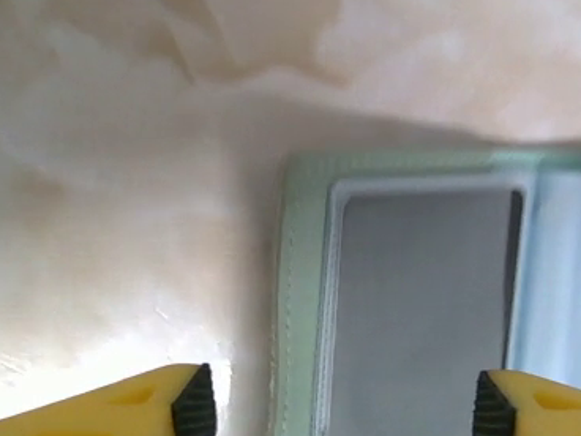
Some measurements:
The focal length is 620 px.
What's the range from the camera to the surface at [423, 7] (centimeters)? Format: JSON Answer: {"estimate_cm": 14.2}
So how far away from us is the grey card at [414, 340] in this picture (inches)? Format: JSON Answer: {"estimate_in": 5.7}
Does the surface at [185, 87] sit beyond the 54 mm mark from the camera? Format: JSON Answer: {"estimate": true}
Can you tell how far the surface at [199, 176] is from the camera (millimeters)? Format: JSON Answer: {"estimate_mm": 135}
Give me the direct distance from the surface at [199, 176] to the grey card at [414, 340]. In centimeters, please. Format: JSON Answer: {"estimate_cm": 6.2}
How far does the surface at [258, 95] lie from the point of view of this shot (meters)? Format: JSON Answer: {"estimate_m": 0.135}
